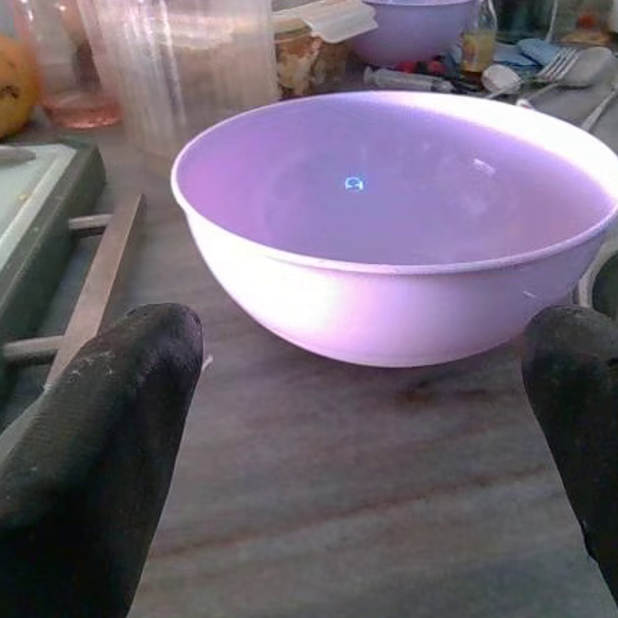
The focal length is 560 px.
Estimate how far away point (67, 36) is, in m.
0.387
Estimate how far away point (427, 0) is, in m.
0.517
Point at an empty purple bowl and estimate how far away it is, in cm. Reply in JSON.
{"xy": [400, 223], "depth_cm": 22.8}
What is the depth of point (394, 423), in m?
0.168
